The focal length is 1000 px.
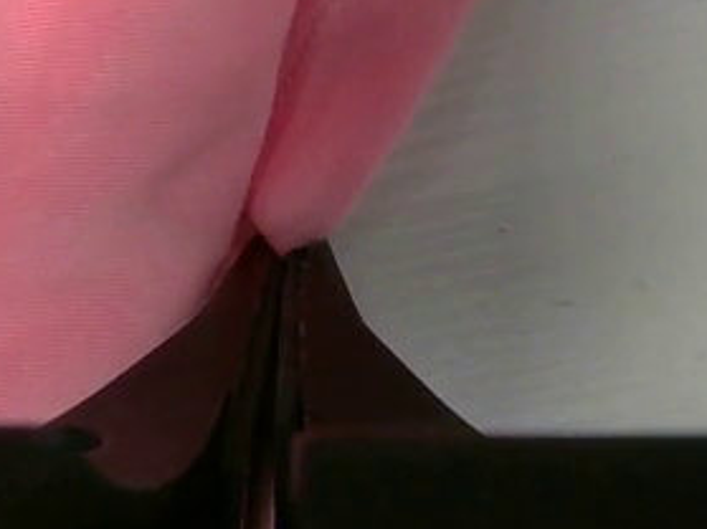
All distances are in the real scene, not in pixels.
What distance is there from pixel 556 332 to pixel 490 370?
1.3cm

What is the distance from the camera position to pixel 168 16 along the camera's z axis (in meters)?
0.12

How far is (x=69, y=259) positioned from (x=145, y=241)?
1.2cm

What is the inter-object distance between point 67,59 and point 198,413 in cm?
6.1

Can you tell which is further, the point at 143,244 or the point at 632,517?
the point at 143,244

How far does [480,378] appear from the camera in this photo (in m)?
0.16

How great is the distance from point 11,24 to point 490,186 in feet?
0.22

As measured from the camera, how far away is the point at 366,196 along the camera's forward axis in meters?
0.14

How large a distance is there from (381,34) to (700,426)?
0.292ft

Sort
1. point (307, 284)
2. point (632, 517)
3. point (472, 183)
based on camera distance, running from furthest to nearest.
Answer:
1. point (472, 183)
2. point (307, 284)
3. point (632, 517)

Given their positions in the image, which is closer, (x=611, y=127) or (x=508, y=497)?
(x=508, y=497)

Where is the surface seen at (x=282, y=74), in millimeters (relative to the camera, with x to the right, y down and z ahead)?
(-9, -25, 129)

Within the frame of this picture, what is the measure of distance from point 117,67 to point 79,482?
0.307ft

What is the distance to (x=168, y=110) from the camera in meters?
0.13

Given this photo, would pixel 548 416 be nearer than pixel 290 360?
No

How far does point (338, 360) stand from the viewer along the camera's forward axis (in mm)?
96

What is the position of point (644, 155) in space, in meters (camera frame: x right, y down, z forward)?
(0.040, -0.015, 0.138)

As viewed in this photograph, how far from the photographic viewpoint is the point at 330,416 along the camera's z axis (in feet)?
0.27

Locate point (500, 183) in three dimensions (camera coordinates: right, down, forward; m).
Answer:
(0.021, -0.012, 0.141)

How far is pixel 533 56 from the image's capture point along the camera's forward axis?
12.9 cm

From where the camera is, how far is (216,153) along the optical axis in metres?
0.14

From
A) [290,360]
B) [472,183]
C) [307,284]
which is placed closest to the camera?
[290,360]

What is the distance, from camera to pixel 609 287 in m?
0.15
